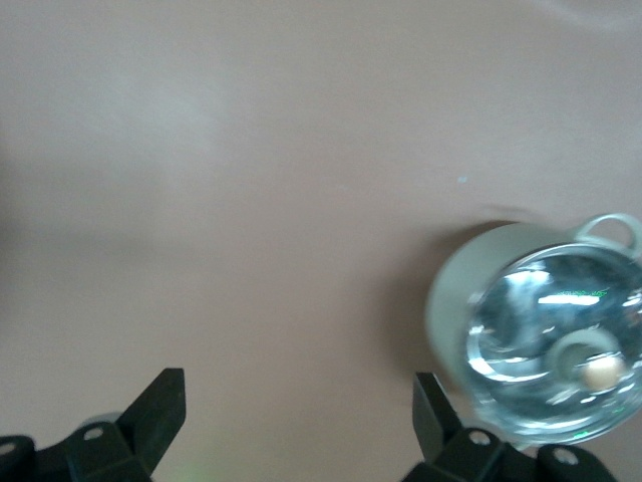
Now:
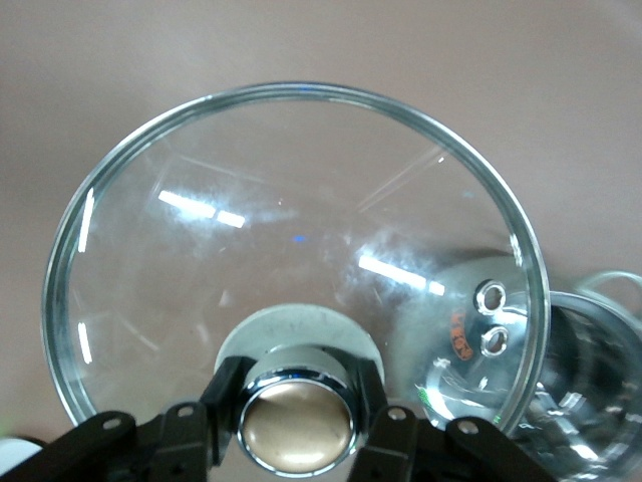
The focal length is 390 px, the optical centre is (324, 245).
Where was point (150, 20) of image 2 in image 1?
[153, 96]
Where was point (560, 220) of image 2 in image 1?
[543, 183]
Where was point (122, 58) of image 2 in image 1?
[134, 135]
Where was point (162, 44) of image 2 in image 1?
[167, 115]
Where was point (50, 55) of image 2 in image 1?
[68, 147]
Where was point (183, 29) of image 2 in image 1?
[183, 97]
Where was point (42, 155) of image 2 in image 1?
[77, 237]
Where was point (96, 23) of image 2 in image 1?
[105, 110]
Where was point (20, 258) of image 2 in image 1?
[75, 335]
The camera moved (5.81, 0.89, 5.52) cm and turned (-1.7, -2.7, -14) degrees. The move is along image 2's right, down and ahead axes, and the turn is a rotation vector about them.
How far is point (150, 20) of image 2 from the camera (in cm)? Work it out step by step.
Match in image 1: (153, 96)
Lens distortion: small
With the camera's turn undone = (153, 96) rotated by (1.7, 2.7, 14) degrees = (214, 51)
Disparity in x = 214 - 150 = 64 px
Pixels from centre = 214 - 324 = -110 px
Depth = (focal length * move right - pixels from centre * move ahead) / disparity = (390 * 5.81 - (-110) * 5.52) / 64 = (2265.9 - (-607.2)) / 64 = 2873.1 / 64 = 44.9 cm
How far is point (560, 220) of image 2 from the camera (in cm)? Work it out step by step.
Match in image 1: (543, 183)
Lens distortion: small
With the camera's turn undone = (543, 183) rotated by (1.7, 2.7, 14) degrees = (579, 228)
Disparity in x = 579 - 560 = 19 px
Pixels from centre = 579 - 324 = 255 px
Depth = (focal length * move right - pixels from centre * move ahead) / disparity = (390 * 5.81 - 255 * 5.52) / 19 = (2265.9 - 1407.6) / 19 = 858.3 / 19 = 45.2 cm
